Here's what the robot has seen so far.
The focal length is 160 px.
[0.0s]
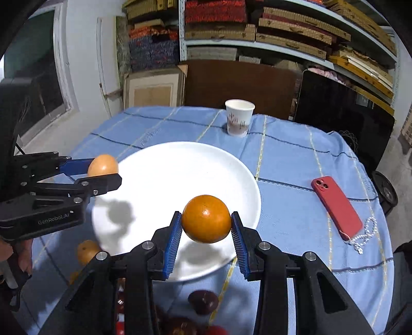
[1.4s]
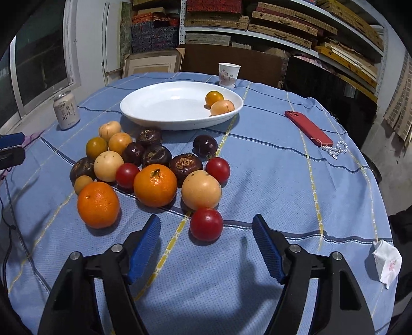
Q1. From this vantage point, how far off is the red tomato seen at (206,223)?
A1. 13.0 cm

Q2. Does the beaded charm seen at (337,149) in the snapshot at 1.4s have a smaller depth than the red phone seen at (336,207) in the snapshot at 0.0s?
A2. no

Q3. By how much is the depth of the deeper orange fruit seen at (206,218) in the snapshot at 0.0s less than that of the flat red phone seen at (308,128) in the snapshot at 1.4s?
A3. 21.7 cm

